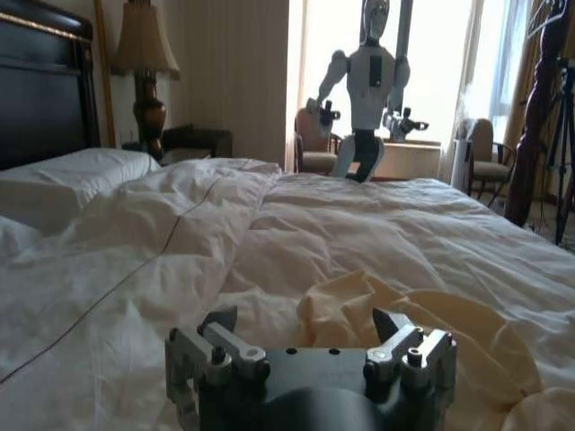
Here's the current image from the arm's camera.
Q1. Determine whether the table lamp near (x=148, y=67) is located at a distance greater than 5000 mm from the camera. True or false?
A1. false

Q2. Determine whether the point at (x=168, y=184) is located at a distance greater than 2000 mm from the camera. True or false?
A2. false

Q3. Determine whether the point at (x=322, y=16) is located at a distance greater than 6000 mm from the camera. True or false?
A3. false

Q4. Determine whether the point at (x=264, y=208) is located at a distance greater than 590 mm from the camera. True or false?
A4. true

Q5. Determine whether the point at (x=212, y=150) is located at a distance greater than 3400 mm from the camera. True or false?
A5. false

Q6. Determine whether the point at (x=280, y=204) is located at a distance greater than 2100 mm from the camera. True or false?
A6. false

